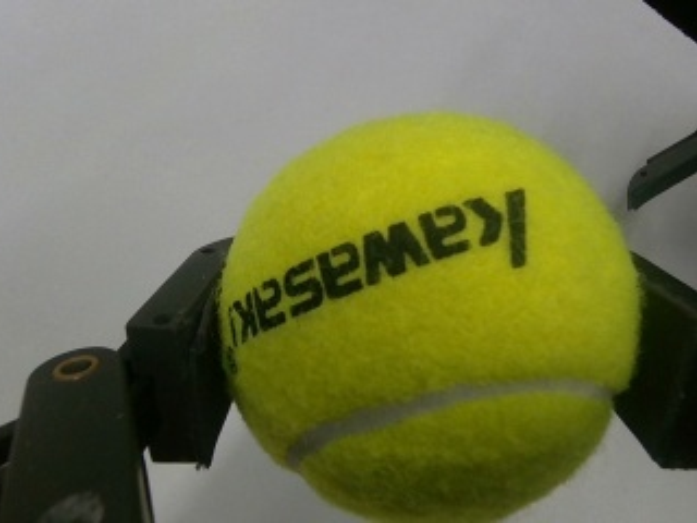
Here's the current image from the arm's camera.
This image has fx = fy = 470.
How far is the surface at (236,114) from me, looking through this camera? roughly 0.230 meters
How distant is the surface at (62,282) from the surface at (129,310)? roughly 0.028 meters
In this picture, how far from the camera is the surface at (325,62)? roughly 0.254 meters
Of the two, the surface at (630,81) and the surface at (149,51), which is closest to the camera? the surface at (149,51)
